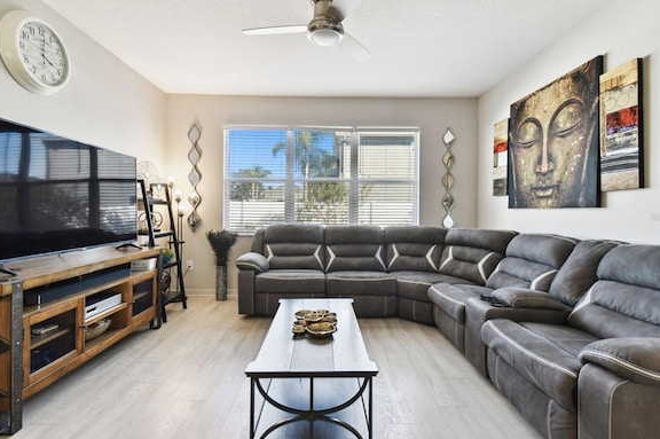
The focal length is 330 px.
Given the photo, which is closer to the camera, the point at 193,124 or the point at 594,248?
the point at 594,248

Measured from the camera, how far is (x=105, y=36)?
293 cm

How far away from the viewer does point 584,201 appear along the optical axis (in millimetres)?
2686

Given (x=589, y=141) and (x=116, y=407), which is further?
(x=589, y=141)

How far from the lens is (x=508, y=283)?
295 cm

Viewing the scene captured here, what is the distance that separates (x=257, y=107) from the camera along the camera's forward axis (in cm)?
452

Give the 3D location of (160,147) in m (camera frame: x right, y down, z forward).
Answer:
(-2.26, -0.97, 4.37)

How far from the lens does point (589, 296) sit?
216cm

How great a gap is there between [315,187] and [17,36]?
3.20 m

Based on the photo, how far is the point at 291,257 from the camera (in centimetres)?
413

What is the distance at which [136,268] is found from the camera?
10.3ft

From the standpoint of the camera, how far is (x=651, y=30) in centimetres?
218

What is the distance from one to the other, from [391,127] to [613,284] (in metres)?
3.18

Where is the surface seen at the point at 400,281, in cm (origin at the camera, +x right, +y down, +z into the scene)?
(77, 68, 365)

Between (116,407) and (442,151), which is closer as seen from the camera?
(116,407)

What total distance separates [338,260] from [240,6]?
2.81m

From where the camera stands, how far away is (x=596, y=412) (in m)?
1.39

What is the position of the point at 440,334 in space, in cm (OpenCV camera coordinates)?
(106, 110, 320)

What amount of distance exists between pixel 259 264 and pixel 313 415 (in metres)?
2.29

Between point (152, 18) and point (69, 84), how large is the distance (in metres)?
0.92

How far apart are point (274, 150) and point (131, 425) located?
3.51 metres

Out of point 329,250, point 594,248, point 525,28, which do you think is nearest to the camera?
point 594,248

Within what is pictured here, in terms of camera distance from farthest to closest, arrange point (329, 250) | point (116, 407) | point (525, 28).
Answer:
point (329, 250), point (525, 28), point (116, 407)
